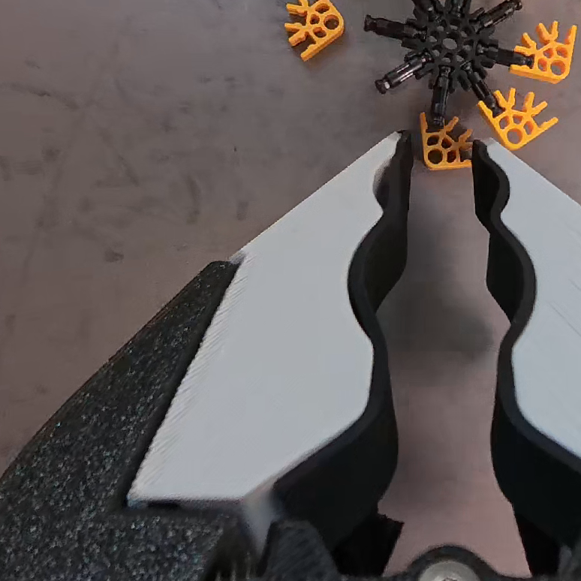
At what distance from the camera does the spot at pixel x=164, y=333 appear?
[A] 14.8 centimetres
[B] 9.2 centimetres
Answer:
[B] 9.2 centimetres
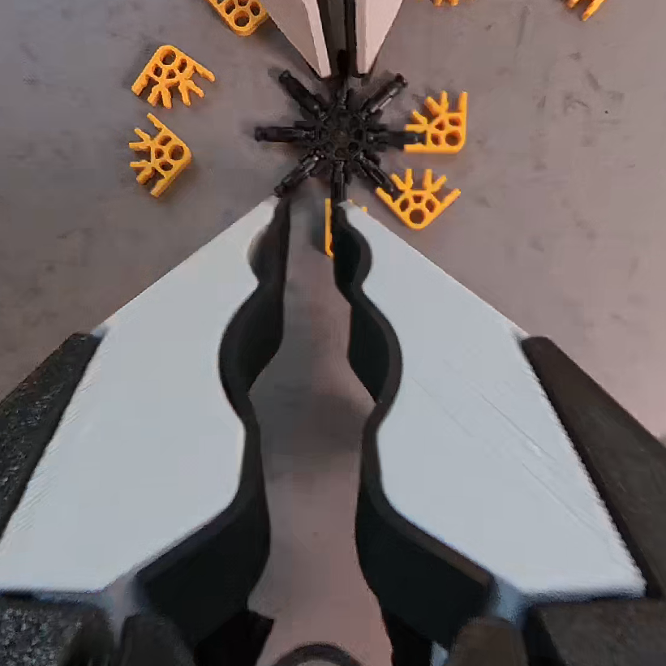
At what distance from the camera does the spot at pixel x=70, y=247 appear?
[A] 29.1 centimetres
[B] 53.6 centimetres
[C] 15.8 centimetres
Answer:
[C] 15.8 centimetres
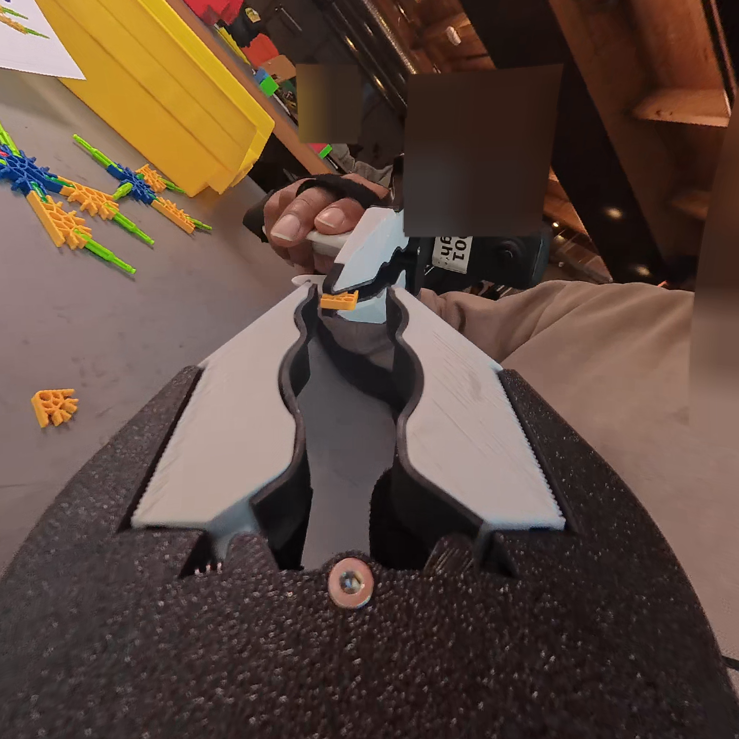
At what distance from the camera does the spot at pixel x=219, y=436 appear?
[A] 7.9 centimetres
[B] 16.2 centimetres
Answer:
[A] 7.9 centimetres
